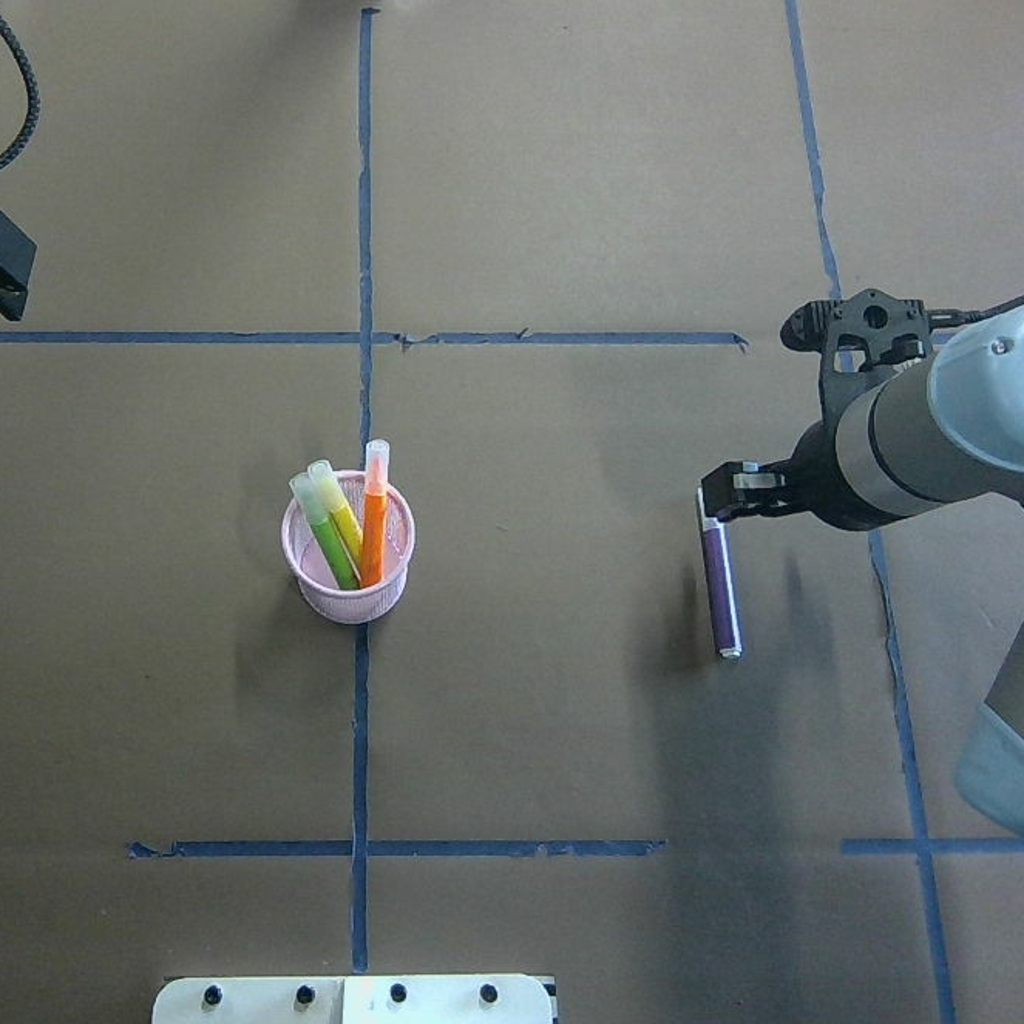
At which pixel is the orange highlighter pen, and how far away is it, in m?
(374, 485), 0.741 m
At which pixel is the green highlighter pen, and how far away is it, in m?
(305, 491), 0.735 m
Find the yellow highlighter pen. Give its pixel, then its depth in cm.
(334, 495), 75.0 cm
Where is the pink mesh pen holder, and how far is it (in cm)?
(379, 604), 80.3 cm
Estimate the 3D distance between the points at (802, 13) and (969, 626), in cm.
58.9
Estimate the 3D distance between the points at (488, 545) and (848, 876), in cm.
34.1
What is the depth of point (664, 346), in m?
0.898
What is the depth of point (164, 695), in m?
0.793
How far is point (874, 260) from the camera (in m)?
0.932
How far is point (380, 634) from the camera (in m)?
0.810
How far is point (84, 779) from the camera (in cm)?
76.9
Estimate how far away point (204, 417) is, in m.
0.871
